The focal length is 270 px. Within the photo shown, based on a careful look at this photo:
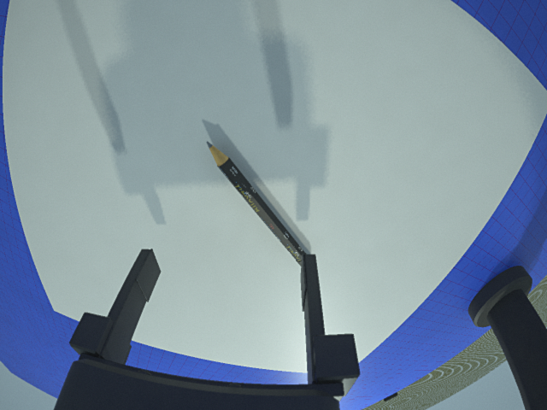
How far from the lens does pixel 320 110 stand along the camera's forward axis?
0.14 meters

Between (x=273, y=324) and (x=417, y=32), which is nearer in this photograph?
(x=417, y=32)

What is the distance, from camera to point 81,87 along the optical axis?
0.408 ft

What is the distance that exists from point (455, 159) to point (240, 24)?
0.15 metres

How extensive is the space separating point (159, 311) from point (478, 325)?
1.157 feet

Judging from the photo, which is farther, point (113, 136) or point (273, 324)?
point (273, 324)

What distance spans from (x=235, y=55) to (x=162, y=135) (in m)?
0.06

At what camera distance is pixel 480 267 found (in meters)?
0.21

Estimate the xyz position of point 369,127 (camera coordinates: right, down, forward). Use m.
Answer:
(0.054, -0.043, 0.144)

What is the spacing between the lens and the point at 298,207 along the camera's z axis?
172 mm

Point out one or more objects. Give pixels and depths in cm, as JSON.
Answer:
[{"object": "pencil", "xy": [255, 202], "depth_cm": 15.9}]

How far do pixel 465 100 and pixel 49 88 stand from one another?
0.848ft

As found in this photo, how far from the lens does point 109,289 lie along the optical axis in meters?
0.22

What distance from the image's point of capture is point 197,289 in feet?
0.70

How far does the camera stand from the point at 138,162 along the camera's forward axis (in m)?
0.15

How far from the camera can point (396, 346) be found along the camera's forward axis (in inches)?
11.10

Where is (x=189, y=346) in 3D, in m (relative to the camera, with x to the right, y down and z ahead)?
(-0.094, 0.157, 0.268)

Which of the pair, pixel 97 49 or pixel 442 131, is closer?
pixel 97 49
